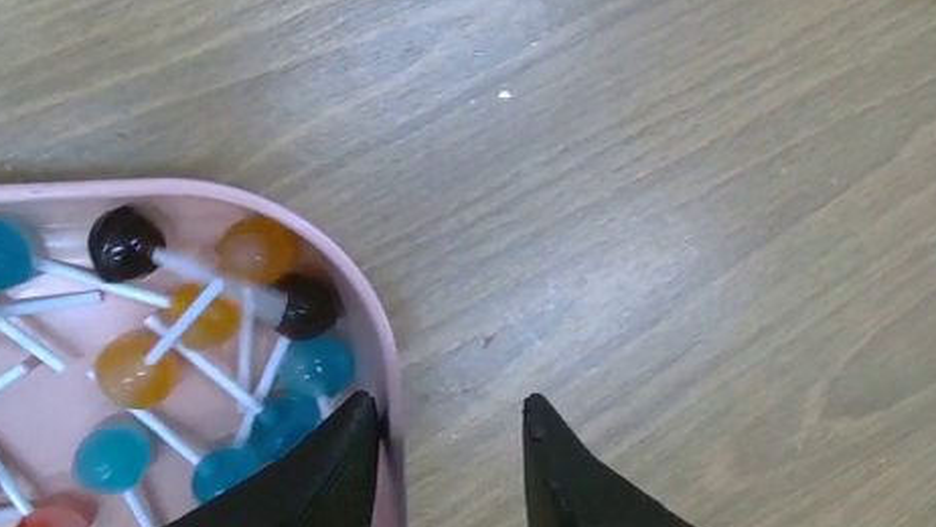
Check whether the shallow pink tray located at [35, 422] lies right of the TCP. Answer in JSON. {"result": false}
